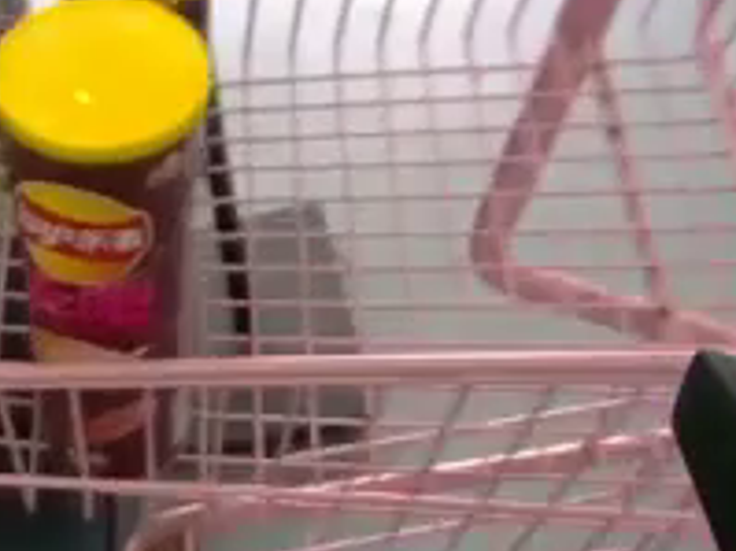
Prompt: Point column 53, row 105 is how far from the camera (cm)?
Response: 35.9

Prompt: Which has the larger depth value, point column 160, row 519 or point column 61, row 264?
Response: point column 160, row 519

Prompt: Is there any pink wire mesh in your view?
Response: Yes, there is.

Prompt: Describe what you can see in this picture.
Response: A dark reddish snack canister with a yellow lid stands on the left by a pink wire basket or cart, with a grey patch behind the mesh and a dark object poking in at the right edge.

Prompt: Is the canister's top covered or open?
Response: Covered with a lid.

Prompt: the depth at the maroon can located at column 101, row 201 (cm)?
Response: 37.0

